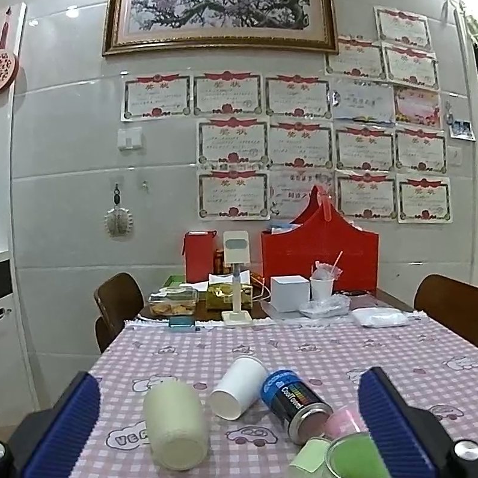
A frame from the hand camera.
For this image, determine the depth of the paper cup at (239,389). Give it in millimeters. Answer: roughly 513mm
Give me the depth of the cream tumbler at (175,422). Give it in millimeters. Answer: roughly 399mm
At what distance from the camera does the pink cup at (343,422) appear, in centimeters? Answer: roughly 40.9cm
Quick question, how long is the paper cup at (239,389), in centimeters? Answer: roughly 10.5cm
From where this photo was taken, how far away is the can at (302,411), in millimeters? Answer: roughly 432mm
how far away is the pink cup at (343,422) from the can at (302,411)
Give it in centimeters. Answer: roughly 5.3cm
